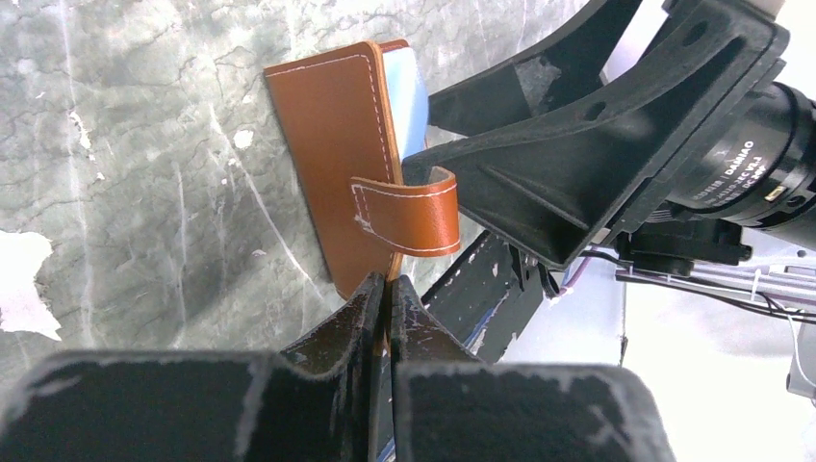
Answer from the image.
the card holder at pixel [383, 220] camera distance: 148 mm.
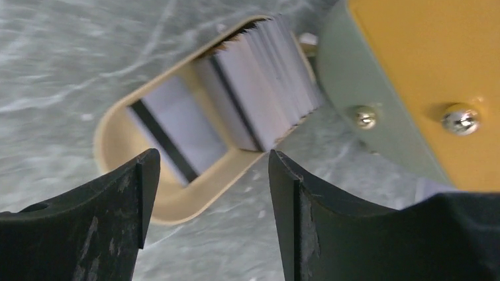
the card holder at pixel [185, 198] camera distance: 248 mm.
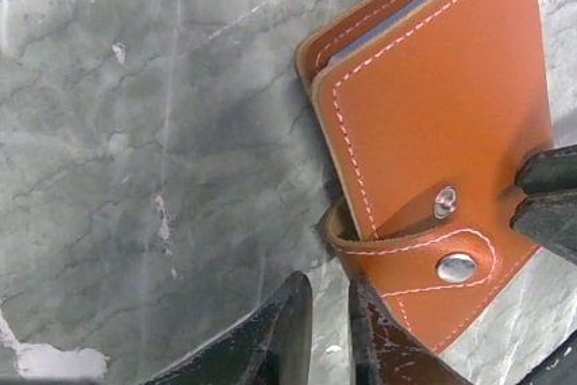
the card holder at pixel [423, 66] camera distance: 132 mm.
